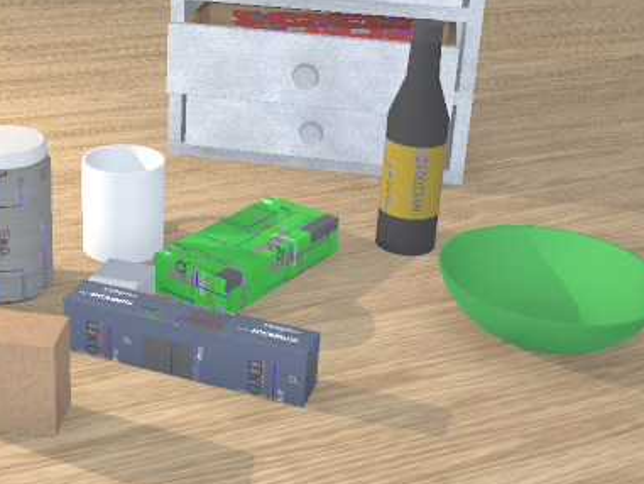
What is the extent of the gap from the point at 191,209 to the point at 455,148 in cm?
31.9

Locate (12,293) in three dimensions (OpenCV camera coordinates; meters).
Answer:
(-0.271, 0.046, 0.959)

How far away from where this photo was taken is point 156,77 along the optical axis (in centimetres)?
161.5

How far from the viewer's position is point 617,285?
1033 mm

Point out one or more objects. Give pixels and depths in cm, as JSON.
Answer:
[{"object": "mug", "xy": [124, 202], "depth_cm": 102.9}]

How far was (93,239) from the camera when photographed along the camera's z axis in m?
1.053

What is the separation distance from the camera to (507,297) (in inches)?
41.17

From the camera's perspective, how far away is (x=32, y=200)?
0.935 m

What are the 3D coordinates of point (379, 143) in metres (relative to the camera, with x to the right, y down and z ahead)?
(0.066, -0.114, 1.285)

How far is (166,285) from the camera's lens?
1002 millimetres

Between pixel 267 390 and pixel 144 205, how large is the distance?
0.859 ft

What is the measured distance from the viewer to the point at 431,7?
122.5cm

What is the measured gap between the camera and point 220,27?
114.8 cm
